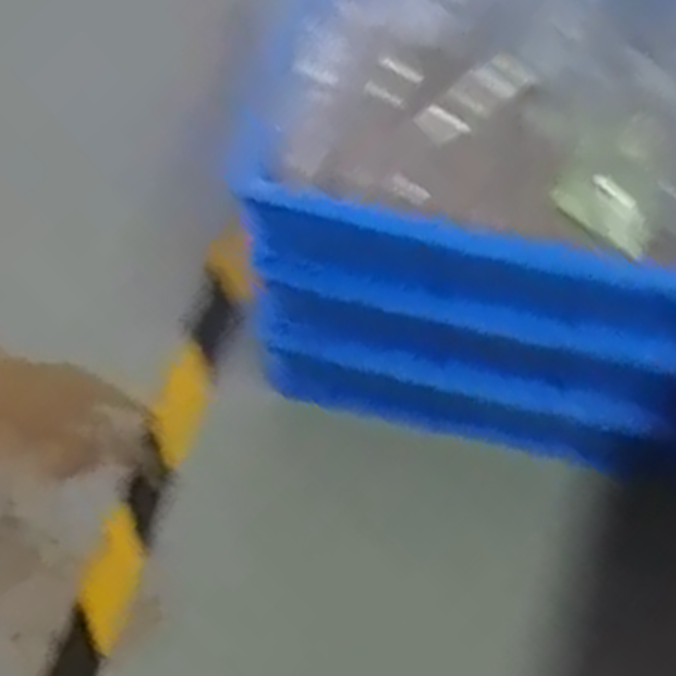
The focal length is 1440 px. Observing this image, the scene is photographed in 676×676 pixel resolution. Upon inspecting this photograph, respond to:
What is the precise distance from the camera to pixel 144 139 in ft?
4.67

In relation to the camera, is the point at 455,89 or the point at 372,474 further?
the point at 372,474

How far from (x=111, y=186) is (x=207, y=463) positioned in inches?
14.57

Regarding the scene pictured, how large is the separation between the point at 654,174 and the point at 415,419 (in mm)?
298

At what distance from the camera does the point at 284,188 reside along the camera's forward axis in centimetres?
95.2

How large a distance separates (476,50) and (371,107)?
0.271ft

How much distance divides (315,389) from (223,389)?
83mm

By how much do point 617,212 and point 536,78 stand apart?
0.11 m

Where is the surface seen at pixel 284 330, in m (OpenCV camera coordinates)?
(-0.042, -0.006, 1.160)

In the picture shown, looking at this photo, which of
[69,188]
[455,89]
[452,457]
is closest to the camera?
[455,89]

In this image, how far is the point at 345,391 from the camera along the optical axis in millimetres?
1171

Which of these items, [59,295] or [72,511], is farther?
[59,295]

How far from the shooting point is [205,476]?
46.44 inches

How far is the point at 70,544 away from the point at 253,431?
0.564 ft

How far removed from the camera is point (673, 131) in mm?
986

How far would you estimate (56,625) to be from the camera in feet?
3.76

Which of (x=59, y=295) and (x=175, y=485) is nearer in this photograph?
(x=175, y=485)

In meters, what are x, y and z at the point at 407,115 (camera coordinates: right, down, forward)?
(0.049, -0.153, 0.998)

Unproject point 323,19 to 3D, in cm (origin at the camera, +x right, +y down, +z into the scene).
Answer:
(-1.0, -22.0, 101.0)

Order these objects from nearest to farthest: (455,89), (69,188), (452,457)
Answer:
1. (455,89)
2. (452,457)
3. (69,188)

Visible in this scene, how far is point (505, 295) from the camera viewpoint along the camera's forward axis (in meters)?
1.01

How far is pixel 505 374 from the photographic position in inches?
44.75

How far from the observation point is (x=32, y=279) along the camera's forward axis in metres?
1.43
